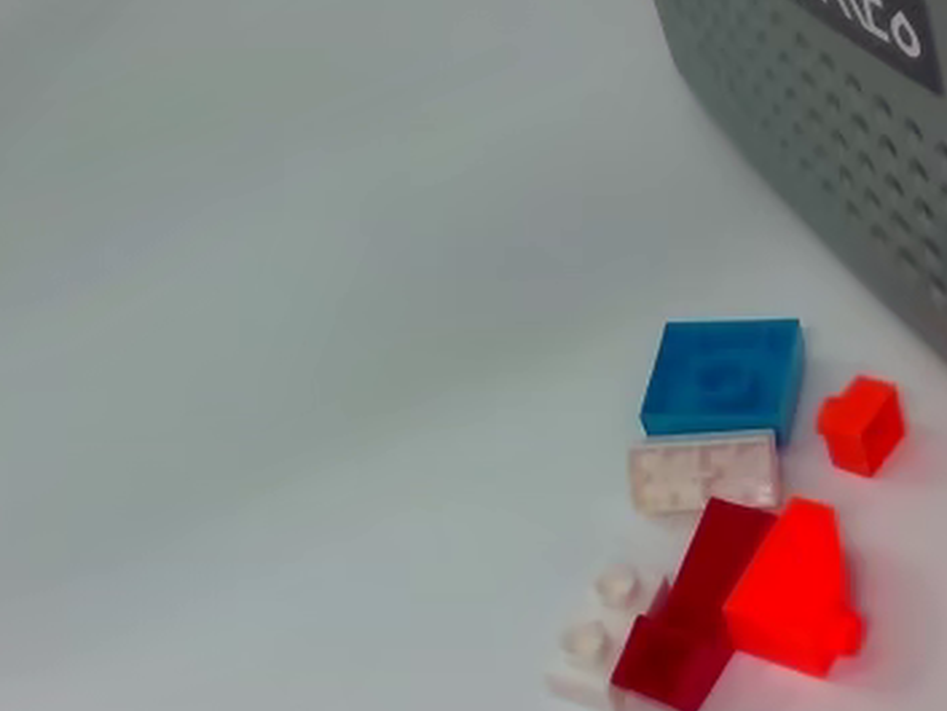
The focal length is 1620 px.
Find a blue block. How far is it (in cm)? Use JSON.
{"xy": [725, 376], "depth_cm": 38.1}
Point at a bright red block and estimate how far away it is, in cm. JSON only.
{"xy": [862, 422], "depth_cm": 35.1}
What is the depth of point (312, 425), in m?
0.439
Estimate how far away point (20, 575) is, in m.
0.444
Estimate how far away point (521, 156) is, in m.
0.480
